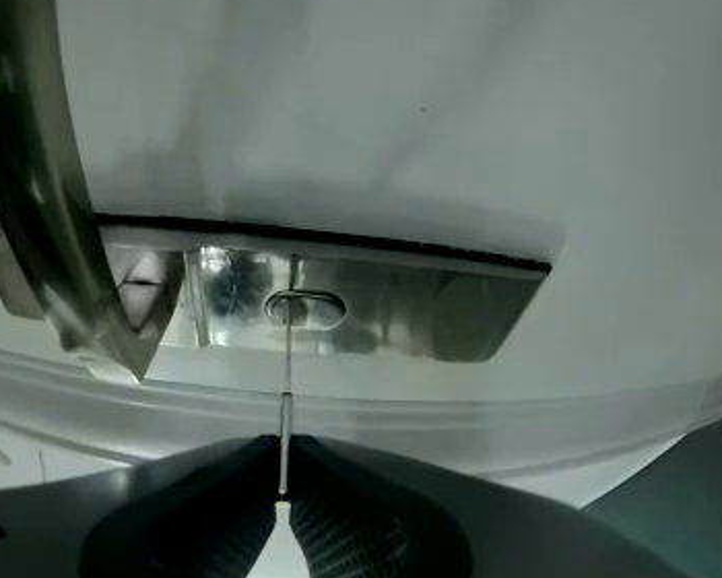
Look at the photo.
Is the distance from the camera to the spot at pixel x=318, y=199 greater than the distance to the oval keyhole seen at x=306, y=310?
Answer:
no
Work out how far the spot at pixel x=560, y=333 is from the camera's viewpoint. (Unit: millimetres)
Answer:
212 millimetres
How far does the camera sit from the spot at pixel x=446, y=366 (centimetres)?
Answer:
21.6 centimetres
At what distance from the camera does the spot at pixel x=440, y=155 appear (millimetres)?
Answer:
126 millimetres
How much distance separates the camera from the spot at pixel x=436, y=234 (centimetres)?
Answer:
14.8 centimetres
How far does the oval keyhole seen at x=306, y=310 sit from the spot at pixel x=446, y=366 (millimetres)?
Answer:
115 millimetres
